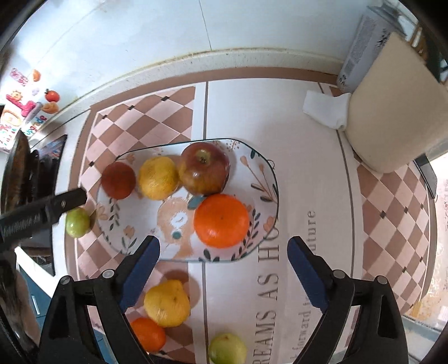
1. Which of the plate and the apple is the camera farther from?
The plate.
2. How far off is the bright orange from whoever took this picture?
175 mm.
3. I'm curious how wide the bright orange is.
62 mm.
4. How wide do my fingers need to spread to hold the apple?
58 mm.
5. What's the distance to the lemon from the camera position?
195 mm.
